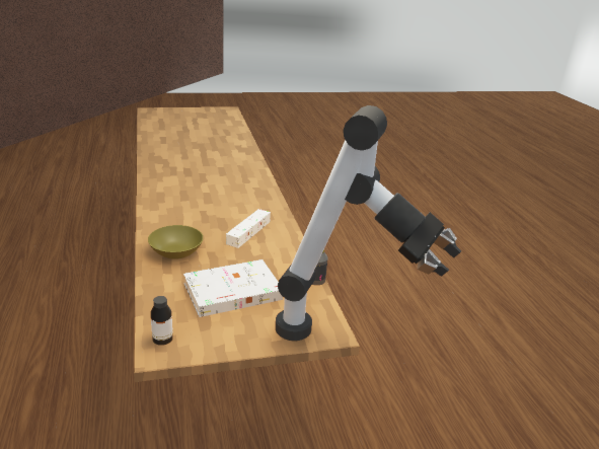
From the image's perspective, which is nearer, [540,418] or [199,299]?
[199,299]

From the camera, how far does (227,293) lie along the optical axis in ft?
4.612

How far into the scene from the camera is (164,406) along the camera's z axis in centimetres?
199.3

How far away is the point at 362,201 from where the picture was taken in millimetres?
1117

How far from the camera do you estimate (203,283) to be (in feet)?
4.718

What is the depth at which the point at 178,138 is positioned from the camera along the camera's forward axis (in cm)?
246.5

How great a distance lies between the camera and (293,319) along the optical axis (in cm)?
129.9

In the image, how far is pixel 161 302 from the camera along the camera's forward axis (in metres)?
1.226

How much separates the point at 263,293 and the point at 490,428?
1.131 meters

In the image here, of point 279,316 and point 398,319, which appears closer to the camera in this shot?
point 279,316

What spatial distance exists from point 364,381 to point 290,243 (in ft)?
2.550

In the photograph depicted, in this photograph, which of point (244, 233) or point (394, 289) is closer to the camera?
point (244, 233)

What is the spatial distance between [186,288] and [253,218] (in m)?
0.382

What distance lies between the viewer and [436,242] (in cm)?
114.8

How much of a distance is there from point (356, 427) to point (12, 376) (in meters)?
1.295

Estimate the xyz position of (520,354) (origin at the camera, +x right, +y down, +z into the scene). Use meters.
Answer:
(0.947, 0.556, 2.381)

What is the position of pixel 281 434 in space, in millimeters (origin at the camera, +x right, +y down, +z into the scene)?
(-63, 729, 1921)
